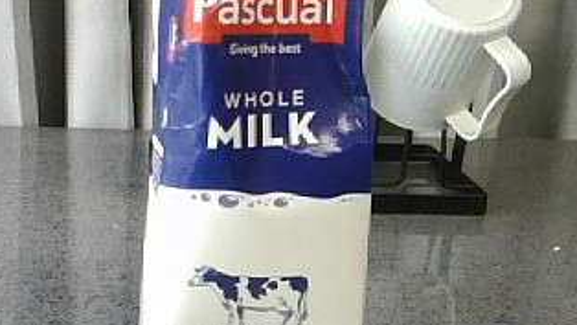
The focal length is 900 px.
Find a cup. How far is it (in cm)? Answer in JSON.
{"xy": [456, 0], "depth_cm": 53.3}
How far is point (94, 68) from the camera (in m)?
0.743
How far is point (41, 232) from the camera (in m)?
0.529
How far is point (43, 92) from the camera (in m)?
0.765
